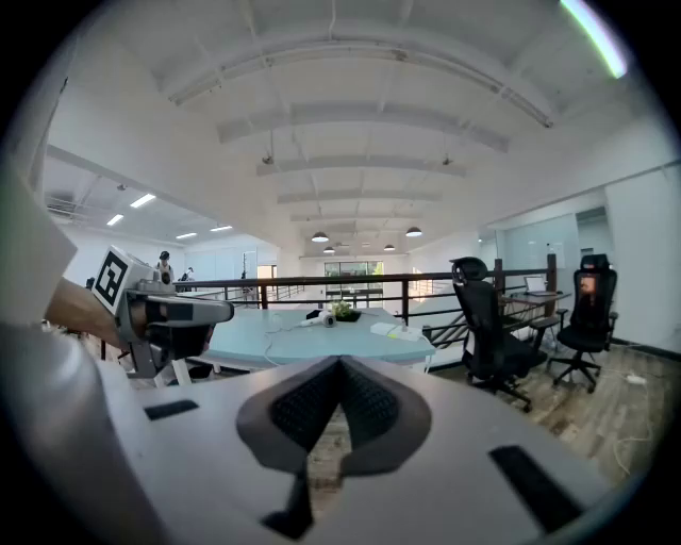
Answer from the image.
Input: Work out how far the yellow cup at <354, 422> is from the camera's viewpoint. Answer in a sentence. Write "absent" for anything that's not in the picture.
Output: absent
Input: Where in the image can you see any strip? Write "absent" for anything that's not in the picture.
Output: <394, 332>
